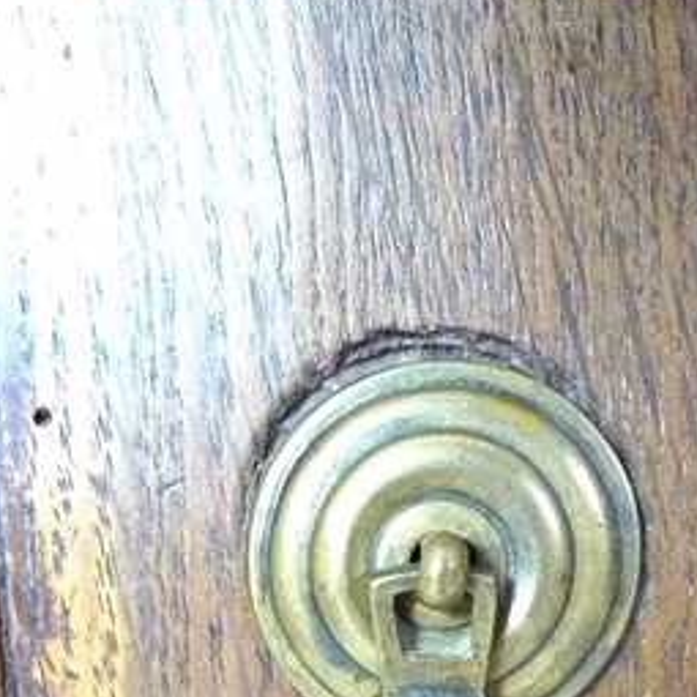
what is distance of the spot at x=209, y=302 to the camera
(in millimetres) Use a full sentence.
The estimated depth of the spot at x=209, y=302 from the camera is 201 mm.
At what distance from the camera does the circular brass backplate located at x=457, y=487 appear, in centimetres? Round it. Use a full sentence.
From the lens, the circular brass backplate located at x=457, y=487 is about 20 cm away.
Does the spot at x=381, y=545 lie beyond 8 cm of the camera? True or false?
True.
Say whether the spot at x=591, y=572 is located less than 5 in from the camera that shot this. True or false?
False.
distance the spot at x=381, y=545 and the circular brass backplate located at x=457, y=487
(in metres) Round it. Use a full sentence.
In the real scene, the spot at x=381, y=545 and the circular brass backplate located at x=457, y=487 are separated by 0.01 m, point to point.
